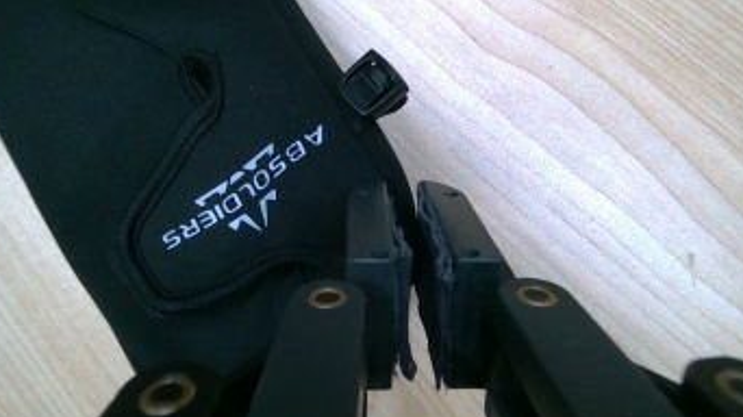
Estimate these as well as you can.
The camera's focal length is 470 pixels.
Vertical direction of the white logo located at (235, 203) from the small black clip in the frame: down
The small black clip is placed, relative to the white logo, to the right in this shot.
